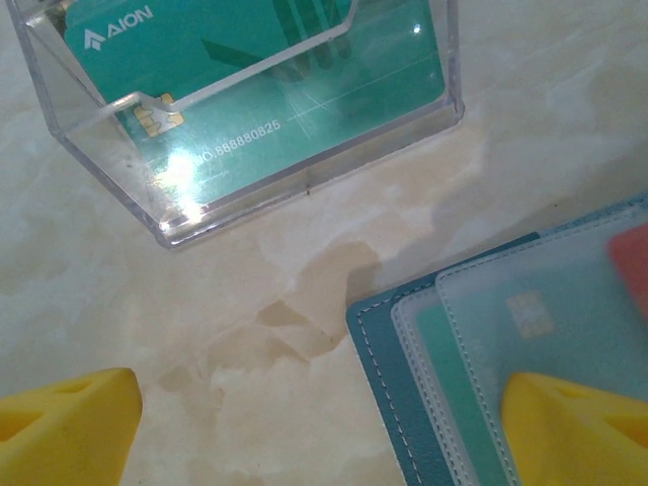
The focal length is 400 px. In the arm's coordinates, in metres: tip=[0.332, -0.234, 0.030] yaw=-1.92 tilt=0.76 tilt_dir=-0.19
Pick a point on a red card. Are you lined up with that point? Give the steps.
Red card: at (634, 268)
Spot straight below the gripper: (330, 388)
Offset right in the image ≈ 0.076 m
Offset up in the image ≈ 0.029 m
Image right, in the arm's axes = (cos(yaw), sin(yaw)) = (cos(-1.92), sin(-1.92)) = (-0.342, -0.940)
Image up, in the arm's axes = (-sin(yaw), cos(yaw)) = (0.940, -0.342)
Move = offset right × image right + offset up × image up = 0.076 × (-0.342, -0.940) + 0.029 × (0.940, -0.342) = (0.001, -0.081) m
Goal = tip + move = (0.332, -0.234) + (0.001, -0.081) = (0.333, -0.315) m
Length of the move = √(0.001² + (-0.081)²) = 0.081 m
Lined up (within 0.02 m)? 0.081 ≥ 0.02, so no
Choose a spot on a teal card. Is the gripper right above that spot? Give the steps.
Teal card: at (264, 81)
Spot straight below the gripper: (330, 388)
Offset right in the image ≈ -0.014 m
Offset up in the image ≈ 0.078 m
Image right, in the arm's axes = (cos(yaw), sin(yaw)) = (cos(-1.92), sin(-1.92)) = (-0.342, -0.940)
Image up, in the arm's axes = (-sin(yaw), cos(yaw)) = (0.940, -0.342)
Move = offset right × image right + offset up × image up = -0.014 × (-0.342, -0.940) + 0.078 × (0.940, -0.342) = (0.078, -0.014) m
Goal = tip + move = (0.332, -0.234) + (0.078, -0.014) = (0.410, -0.248) m
Length of the move = √(0.078² + (-0.014)²) = 0.079 m
Lined up (within 0.02 m)? 0.079 ≥ 0.02, so no
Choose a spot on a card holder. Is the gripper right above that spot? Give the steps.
Card holder: at (391, 354)
Spot straight below the gripper: (330, 388)
Offset right in the image ≈ 0.017 m
Offset up in the image ≈ 0.009 m
Image right, in the arm's axes = (cos(yaw), sin(yaw)) = (cos(-1.92), sin(-1.92)) = (-0.342, -0.940)
Image up, in the arm's axes = (-sin(yaw), cos(yaw)) = (0.940, -0.342)
Move = offset right × image right + offset up × image up = 0.017 × (-0.342, -0.940) + 0.009 × (0.940, -0.342) = (0.003, -0.019) m
Goal = tip + move = (0.332, -0.234) + (0.003, -0.019) = (0.335, -0.253) m
Length of the move = √(0.003² + (-0.019)²) = 0.019 m
Lined up (within 0.02 m)? 0.019 < 0.02, so yes
